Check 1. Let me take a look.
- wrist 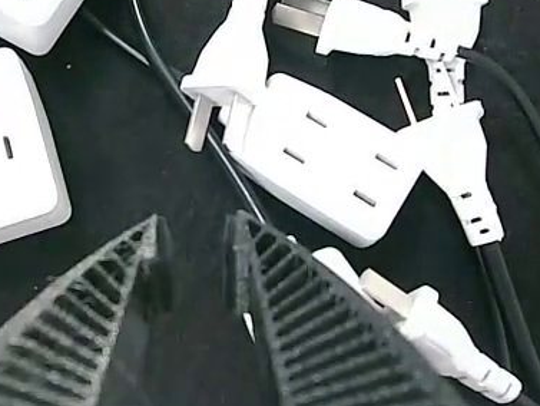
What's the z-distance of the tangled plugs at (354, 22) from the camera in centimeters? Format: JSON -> {"estimate_cm": 18.4}
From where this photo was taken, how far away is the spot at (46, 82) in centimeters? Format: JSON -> {"estimate_cm": 18.7}
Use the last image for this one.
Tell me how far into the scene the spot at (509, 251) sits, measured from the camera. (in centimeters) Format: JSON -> {"estimate_cm": 20.0}
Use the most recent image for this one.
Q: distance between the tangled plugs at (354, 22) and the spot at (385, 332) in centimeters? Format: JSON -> {"estimate_cm": 11.0}
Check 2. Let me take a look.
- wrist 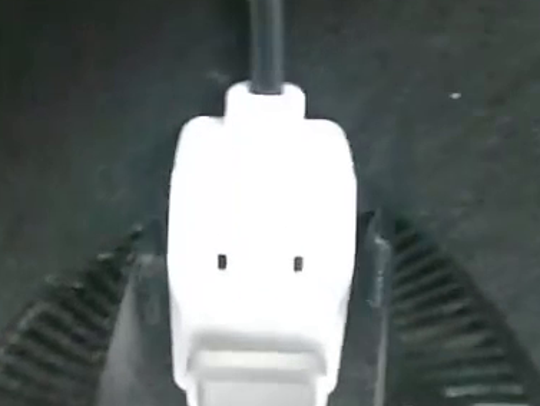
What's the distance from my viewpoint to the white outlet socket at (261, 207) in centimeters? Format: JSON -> {"estimate_cm": 10.1}
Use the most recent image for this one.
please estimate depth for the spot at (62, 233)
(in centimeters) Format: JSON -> {"estimate_cm": 12.3}
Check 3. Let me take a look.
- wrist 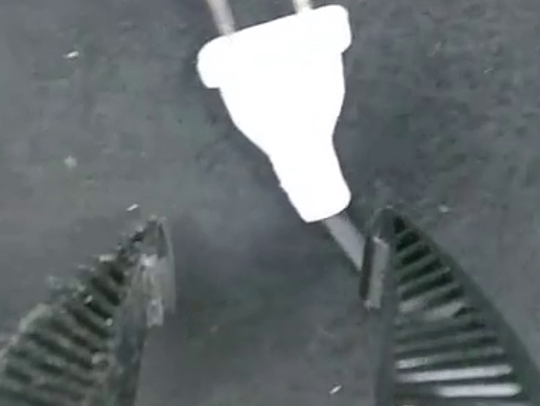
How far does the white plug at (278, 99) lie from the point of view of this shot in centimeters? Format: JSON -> {"estimate_cm": 11.3}
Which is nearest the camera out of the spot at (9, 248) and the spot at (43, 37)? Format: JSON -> {"estimate": "spot at (43, 37)"}
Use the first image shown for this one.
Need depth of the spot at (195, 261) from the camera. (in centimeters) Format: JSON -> {"estimate_cm": 18.7}
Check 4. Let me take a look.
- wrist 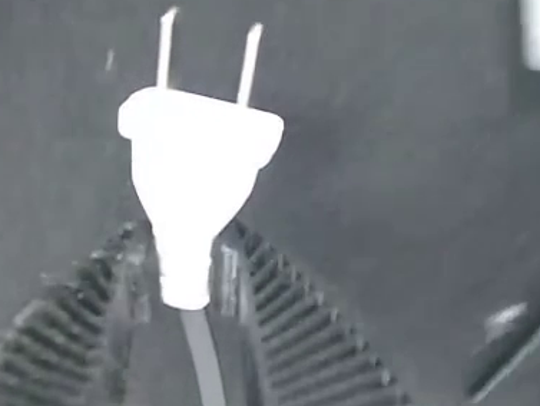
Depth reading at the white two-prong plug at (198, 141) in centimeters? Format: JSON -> {"estimate_cm": 12.1}
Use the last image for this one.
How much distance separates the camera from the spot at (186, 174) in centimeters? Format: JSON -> {"estimate_cm": 12.2}
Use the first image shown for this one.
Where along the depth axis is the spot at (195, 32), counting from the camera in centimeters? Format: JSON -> {"estimate_cm": 19.5}
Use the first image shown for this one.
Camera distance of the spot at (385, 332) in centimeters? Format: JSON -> {"estimate_cm": 10.0}
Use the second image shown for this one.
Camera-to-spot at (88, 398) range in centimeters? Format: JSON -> {"estimate_cm": 8.7}
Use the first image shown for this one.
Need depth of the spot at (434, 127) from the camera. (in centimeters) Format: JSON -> {"estimate_cm": 18.7}
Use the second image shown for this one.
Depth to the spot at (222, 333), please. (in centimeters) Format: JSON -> {"estimate_cm": 10.5}
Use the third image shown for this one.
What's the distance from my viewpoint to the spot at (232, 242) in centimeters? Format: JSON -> {"estimate_cm": 13.4}
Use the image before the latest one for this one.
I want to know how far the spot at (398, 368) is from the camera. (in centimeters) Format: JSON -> {"estimate_cm": 9.3}
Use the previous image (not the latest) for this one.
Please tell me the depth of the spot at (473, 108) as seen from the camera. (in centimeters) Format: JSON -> {"estimate_cm": 12.3}
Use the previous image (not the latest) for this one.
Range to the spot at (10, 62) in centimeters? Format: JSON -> {"estimate_cm": 11.0}
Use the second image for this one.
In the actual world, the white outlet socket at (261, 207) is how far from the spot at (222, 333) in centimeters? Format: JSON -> {"estimate_cm": 2.1}
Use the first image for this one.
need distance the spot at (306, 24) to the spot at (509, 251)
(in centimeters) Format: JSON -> {"estimate_cm": 9.0}
